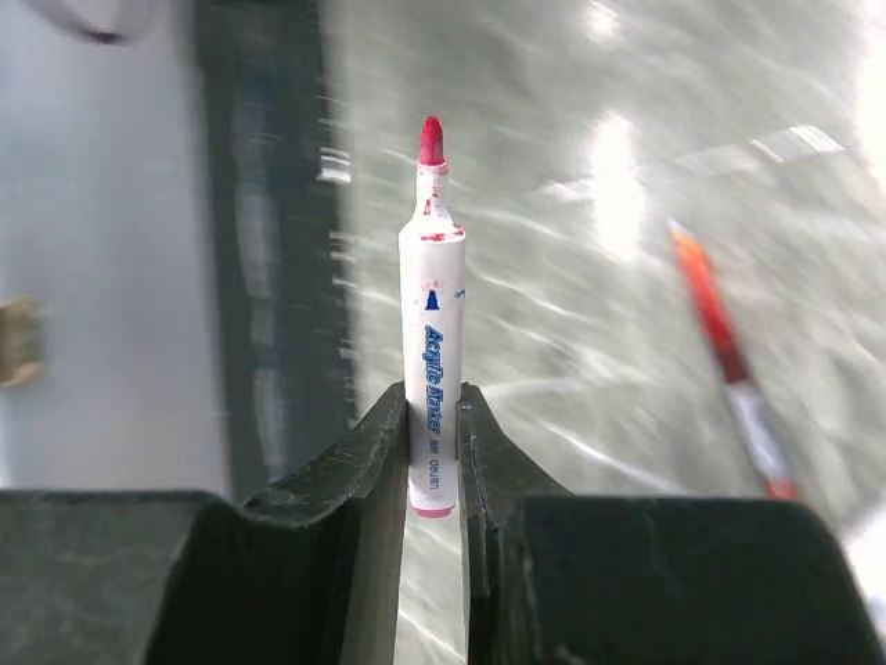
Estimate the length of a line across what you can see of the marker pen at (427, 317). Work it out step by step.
Real size ≈ 1.3 cm
Opposite edges: (402, 317), (461, 317)
Size in pixels = 461 - 402 = 59 px
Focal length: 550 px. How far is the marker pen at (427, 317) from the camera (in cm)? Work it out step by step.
Depth = focal length × real size / size in pixels = 550 × 1.3 / 59 = 12.1 cm
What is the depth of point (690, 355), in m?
0.20
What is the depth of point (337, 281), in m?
0.29
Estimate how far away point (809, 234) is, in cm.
18.0
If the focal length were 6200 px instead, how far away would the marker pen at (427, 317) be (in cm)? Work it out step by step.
Depth = focal length × real size / size in pixels = 6200 × 1.3 / 59 = 136.6 cm
